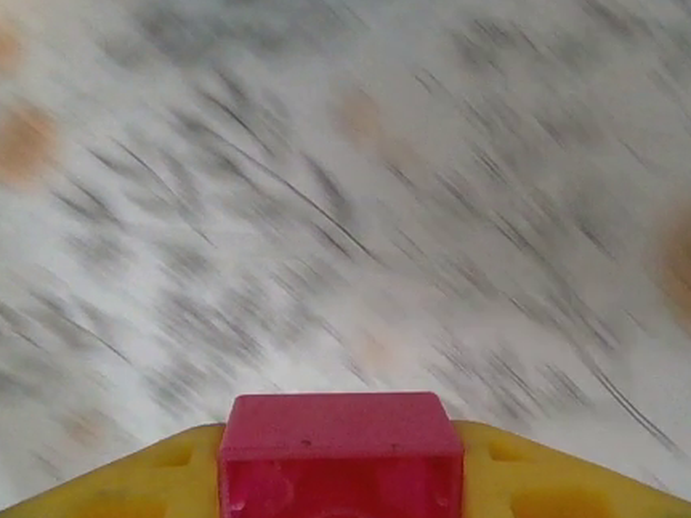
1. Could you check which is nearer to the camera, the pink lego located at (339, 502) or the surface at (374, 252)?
pink lego located at (339, 502)
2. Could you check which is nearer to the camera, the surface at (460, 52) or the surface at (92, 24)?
surface at (460, 52)
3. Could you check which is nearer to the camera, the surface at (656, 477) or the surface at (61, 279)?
surface at (656, 477)
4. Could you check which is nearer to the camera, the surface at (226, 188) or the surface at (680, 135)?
surface at (680, 135)
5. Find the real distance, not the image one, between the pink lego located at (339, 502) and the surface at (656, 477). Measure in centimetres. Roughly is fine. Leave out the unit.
12
